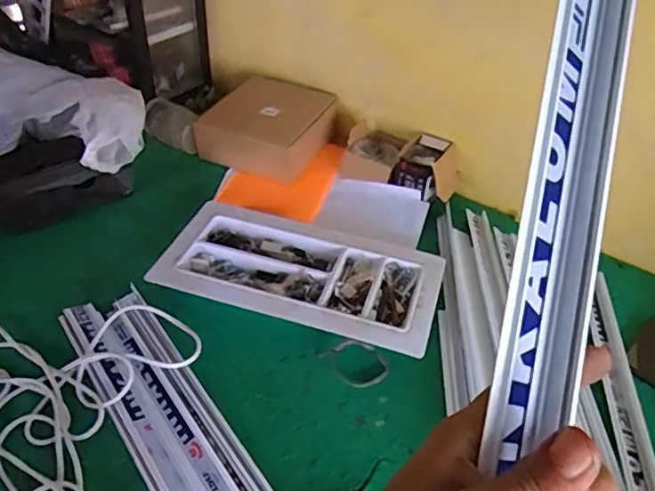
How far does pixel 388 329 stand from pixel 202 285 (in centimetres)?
33.2

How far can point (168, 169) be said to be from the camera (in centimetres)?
127.7

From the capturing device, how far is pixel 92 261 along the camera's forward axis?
1032 millimetres

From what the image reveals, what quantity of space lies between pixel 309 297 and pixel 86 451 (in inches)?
16.24

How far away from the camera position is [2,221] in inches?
42.95

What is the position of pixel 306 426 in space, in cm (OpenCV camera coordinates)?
(-3.2, 27.3, 86.3)

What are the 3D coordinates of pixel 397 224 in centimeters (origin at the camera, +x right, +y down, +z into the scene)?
(14.4, -4.3, 118.1)

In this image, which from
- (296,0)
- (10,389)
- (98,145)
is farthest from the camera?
(296,0)

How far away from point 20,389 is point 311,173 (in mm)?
716

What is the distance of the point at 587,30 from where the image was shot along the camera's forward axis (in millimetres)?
305

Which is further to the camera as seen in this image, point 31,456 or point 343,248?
point 343,248

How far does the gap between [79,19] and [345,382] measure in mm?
1114

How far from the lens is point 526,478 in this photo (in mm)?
229

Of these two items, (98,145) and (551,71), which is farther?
(98,145)

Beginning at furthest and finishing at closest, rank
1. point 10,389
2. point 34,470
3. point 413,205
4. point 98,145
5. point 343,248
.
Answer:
point 413,205
point 343,248
point 98,145
point 10,389
point 34,470

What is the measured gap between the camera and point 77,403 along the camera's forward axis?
836 mm

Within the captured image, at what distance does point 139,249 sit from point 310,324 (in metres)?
0.352

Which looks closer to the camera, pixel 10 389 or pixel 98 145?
pixel 10 389

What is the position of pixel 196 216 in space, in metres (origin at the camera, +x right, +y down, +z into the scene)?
(-0.255, -0.056, 1.113)

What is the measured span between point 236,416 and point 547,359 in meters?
0.675

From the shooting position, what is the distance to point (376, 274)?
1044 mm

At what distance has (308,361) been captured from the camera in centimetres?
93.5

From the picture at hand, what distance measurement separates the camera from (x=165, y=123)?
1321 mm
